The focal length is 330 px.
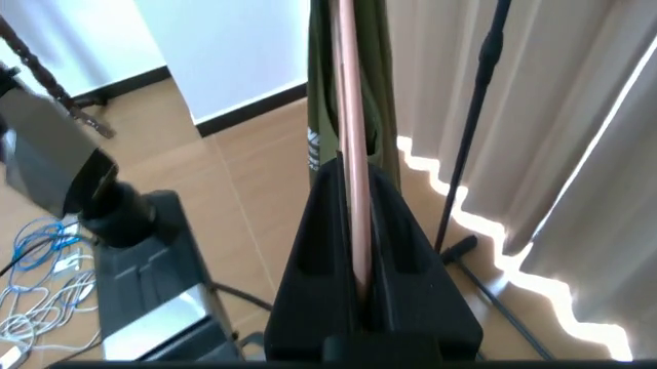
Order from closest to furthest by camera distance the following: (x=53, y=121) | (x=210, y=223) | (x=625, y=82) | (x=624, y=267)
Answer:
(x=53, y=121), (x=625, y=82), (x=624, y=267), (x=210, y=223)

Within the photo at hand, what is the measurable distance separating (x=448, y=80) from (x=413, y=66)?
130mm

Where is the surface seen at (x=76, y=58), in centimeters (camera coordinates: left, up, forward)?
(157.6, 81.2, 208.5)

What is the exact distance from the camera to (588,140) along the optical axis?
28.38 inches

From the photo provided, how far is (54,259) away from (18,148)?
4.775ft

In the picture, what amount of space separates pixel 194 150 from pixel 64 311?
0.909 m

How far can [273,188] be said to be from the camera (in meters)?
1.518

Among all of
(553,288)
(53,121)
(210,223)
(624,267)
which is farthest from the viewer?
(210,223)

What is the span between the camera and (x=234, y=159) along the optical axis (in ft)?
5.530

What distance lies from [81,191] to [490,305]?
3.596 feet

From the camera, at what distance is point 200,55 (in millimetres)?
1622

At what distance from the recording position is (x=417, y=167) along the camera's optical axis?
4.628 feet

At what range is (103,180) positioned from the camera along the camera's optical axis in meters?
0.421

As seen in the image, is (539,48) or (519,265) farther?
(519,265)

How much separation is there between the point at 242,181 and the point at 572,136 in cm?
126.7

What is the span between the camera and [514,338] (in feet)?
3.185

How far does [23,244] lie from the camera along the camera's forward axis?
1.523m

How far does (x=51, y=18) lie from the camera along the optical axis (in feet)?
6.221

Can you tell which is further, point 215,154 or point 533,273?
point 215,154

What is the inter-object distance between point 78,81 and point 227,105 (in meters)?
1.135

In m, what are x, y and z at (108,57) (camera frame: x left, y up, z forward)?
(1.425, 0.849, 2.164)

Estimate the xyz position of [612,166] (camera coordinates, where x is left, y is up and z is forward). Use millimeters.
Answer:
(-604, 43, 691)

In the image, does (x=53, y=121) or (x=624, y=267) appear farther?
(x=624, y=267)
